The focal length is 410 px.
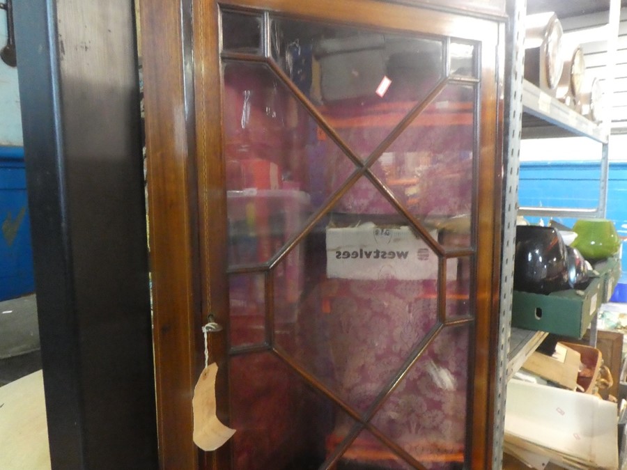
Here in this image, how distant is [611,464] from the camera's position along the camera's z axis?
2.80 ft

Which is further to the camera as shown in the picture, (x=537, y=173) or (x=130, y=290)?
(x=537, y=173)

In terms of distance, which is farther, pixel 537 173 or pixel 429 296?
pixel 537 173

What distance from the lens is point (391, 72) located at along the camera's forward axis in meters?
0.53

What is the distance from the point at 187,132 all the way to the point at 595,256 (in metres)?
1.31

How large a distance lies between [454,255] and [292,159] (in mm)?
255

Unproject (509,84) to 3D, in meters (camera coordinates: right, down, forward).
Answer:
(0.28, -0.22, 0.58)

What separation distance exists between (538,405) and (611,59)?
1.15 metres

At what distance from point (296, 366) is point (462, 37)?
0.47m

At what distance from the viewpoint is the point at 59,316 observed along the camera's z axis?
0.40m

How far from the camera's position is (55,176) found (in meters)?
0.38

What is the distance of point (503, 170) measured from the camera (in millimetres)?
584

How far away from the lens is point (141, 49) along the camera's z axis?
408mm

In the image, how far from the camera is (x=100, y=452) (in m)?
0.43

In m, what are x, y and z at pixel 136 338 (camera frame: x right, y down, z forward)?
(-0.20, 0.12, 0.45)

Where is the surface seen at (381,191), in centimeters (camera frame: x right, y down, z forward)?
(9, -6, 53)

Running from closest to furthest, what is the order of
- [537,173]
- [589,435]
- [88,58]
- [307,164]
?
[88,58] → [307,164] → [589,435] → [537,173]

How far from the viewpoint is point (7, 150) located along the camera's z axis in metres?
0.80

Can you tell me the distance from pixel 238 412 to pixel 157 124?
341 mm

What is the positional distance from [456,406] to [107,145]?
582mm

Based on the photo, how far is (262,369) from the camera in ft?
1.61

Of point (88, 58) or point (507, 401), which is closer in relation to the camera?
point (88, 58)

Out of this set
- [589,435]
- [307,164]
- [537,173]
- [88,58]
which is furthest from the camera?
[537,173]
